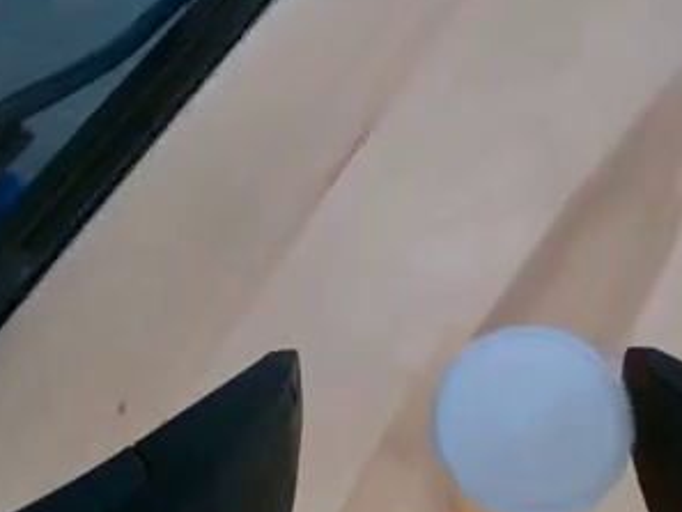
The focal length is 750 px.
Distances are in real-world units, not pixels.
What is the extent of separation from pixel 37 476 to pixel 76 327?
0.112 feet

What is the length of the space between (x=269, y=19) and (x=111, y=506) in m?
0.180

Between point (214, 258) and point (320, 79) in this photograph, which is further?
point (320, 79)

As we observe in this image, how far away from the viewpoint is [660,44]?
0.197 meters

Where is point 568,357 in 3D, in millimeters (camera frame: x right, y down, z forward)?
(31, 14, 99)

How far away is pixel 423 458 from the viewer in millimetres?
153

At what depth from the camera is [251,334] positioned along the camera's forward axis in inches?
6.78

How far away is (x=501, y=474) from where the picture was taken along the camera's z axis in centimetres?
9.5

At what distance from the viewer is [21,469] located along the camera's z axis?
165 millimetres

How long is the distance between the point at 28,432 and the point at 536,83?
0.150m

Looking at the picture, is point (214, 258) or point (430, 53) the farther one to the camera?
point (430, 53)

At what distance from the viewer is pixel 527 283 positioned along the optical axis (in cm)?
17.0

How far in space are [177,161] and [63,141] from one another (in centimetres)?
3.1

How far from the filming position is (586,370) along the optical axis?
0.323 feet

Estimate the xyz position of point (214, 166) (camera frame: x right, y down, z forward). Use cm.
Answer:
(-3.2, -2.3, 19.7)

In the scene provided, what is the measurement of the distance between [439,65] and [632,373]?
0.410ft

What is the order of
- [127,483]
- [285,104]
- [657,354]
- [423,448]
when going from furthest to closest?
[285,104]
[423,448]
[657,354]
[127,483]

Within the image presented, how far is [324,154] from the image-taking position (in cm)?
19.4

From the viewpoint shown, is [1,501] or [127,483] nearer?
[127,483]

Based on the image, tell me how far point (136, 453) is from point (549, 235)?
0.408 feet

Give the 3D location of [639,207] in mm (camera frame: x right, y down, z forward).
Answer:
(72, -12, 175)

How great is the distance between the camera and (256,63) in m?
0.213

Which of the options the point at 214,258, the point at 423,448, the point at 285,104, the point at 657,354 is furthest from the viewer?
the point at 285,104
